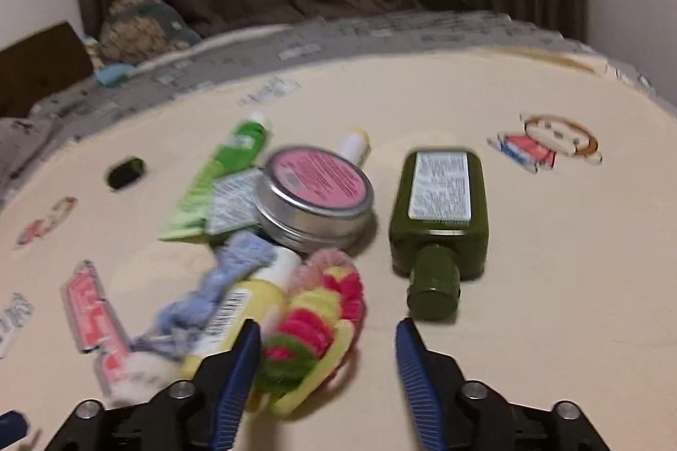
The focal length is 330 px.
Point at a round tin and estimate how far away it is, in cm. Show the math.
Location: (315, 199)
Opposite edges: (258, 179), (367, 222)
Size in pixels = sqrt((367 - 258)^2 + (222 - 179)^2) = 117 px
Actual size ≈ 6.3 cm
Depth = focal length * actual size / size in pixels = 330 * 6.3 / 117 = 17.8 cm
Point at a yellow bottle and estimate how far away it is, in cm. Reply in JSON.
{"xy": [259, 299], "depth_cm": 14.4}
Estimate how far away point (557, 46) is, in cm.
43.7
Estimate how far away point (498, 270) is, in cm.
15.6
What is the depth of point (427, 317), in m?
0.14
